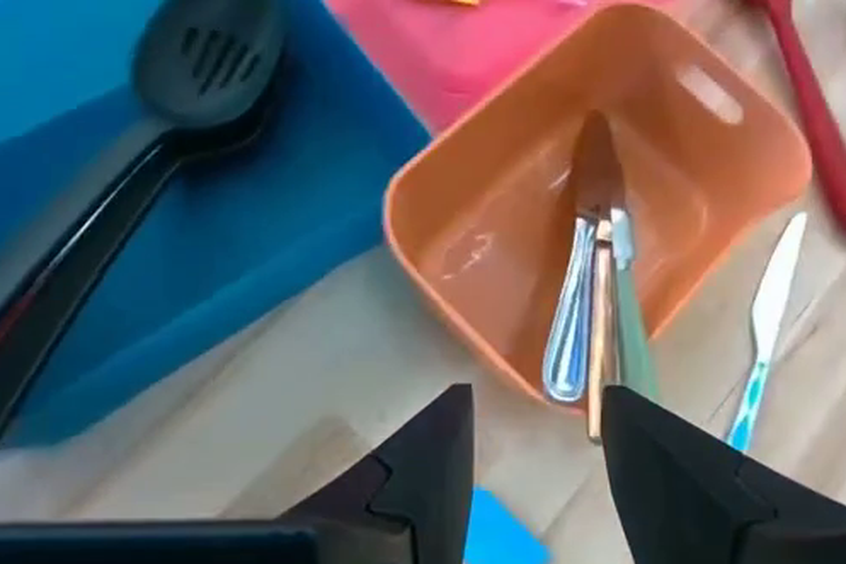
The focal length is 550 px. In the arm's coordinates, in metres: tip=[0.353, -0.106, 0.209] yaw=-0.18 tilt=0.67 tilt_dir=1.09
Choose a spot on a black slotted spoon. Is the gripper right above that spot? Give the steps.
Black slotted spoon: at (196, 77)
Spot straight below the gripper: (426, 449)
Offset right in the image ~ -0.134 m
Offset up in the image ~ 0.192 m
Image right, in the arm's axes = (cos(yaw), sin(yaw)) = (cos(-0.18), sin(-0.18)) = (0.984, -0.179)
Image up, in the arm's axes = (-sin(yaw), cos(yaw)) = (0.179, 0.984)
Move = offset right * image right + offset up * image up = -0.134 * (0.984, -0.179) + 0.192 * (0.179, 0.984) = (-0.097, 0.213) m
Goal = tip + move = (0.353, -0.106) + (-0.097, 0.213) = (0.256, 0.107) m
Length of the move = sqrt((-0.097)**2 + 0.213**2) = 0.234 m
Lined up (within 0.02 m)? 0.234 >= 0.02, so no
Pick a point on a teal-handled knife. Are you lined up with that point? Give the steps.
Teal-handled knife: at (763, 333)
Spot straight below the gripper: (426, 449)
Offset right in the image ~ 0.209 m
Offset up in the image ~ 0.071 m
Image right, in the arm's axes = (cos(yaw), sin(yaw)) = (cos(-0.18), sin(-0.18)) = (0.984, -0.179)
Image up, in the arm's axes = (-sin(yaw), cos(yaw)) = (0.179, 0.984)
Move = offset right * image right + offset up * image up = 0.209 * (0.984, -0.179) + 0.071 * (0.179, 0.984) = (0.218, 0.032) m
Goal = tip + move = (0.353, -0.106) + (0.218, 0.032) = (0.571, -0.074) m
Length of the move = sqrt(0.218**2 + 0.032**2) = 0.220 m
Lined up (within 0.02 m)? 0.220 >= 0.02, so no
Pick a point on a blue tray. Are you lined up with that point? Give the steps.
Blue tray: at (297, 203)
Spot straight below the gripper: (426, 449)
Offset right in the image ~ -0.080 m
Offset up in the image ~ 0.139 m
Image right, in the arm's axes = (cos(yaw), sin(yaw)) = (cos(-0.18), sin(-0.18)) = (0.984, -0.179)
Image up, in the arm's axes = (-sin(yaw), cos(yaw)) = (0.179, 0.984)
Move = offset right * image right + offset up * image up = -0.080 * (0.984, -0.179) + 0.139 * (0.179, 0.984) = (-0.054, 0.151) m
Goal = tip + move = (0.353, -0.106) + (-0.054, 0.151) = (0.299, 0.045) m
Length of the move = sqrt((-0.054)**2 + 0.151**2) = 0.160 m
Lined up (within 0.02 m)? 0.160 >= 0.02, so no
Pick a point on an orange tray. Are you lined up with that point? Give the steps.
Orange tray: at (450, 188)
Spot straight below the gripper: (426, 449)
Offset right in the image ~ 0.004 m
Offset up in the image ~ 0.135 m
Image right, in the arm's axes = (cos(yaw), sin(yaw)) = (cos(-0.18), sin(-0.18)) = (0.984, -0.179)
Image up, in the arm's axes = (-sin(yaw), cos(yaw)) = (0.179, 0.984)
Move = offset right * image right + offset up * image up = 0.004 * (0.984, -0.179) + 0.135 * (0.179, 0.984) = (0.028, 0.132) m
Goal = tip + move = (0.353, -0.106) + (0.028, 0.132) = (0.381, 0.026) m
Length of the move = sqrt(0.028**2 + 0.132**2) = 0.135 m
Lined up (within 0.02 m)? 0.135 >= 0.02, so no
